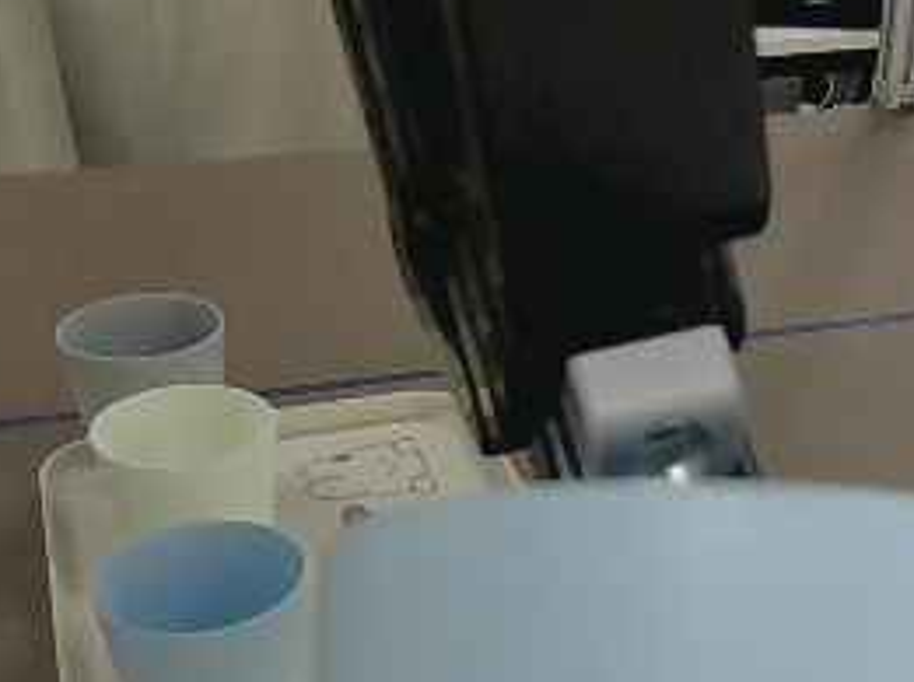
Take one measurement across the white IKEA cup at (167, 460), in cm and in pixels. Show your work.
Physical size ≈ 7.0 cm
Endpoints: (100, 470), (274, 446)
Size in pixels = √((274 - 100)² + (470 - 446)²) = 176 px
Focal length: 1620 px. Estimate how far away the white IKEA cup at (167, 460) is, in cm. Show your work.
Distance = focal length · physical size / size in pixels = 1620 · 7.0 / 176 = 64.4 cm
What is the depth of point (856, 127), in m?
1.33
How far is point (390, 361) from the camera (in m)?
0.94
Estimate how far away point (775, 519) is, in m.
0.11
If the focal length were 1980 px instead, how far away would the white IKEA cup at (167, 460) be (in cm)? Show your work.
Distance = focal length · physical size / size in pixels = 1980 · 7.0 / 176 = 78.8 cm
